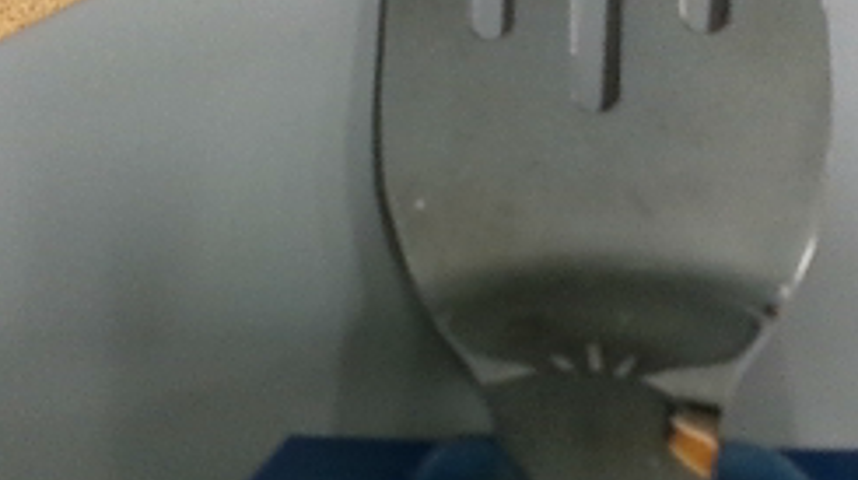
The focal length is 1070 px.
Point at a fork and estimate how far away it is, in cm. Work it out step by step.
Position in the image: (607, 68)
Endpoints: (418, 290), (789, 290)
Size in the image = 789 - 418 = 371 px
Real size ≈ 3.2 cm
Distance from the camera = focal length · real size / size in the image = 1070 · 3.2 / 371 = 9.2 cm
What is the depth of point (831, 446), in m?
0.09
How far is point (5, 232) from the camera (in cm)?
10.8
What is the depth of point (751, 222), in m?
0.10
